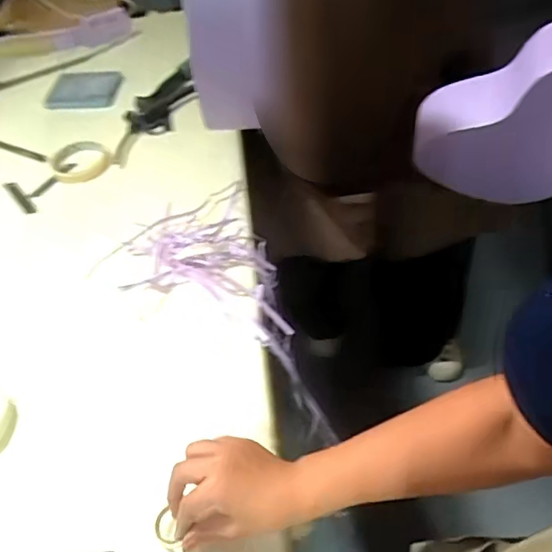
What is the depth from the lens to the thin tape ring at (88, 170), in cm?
84.8
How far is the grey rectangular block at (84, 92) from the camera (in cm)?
96.2
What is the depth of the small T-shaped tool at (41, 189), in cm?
81.7
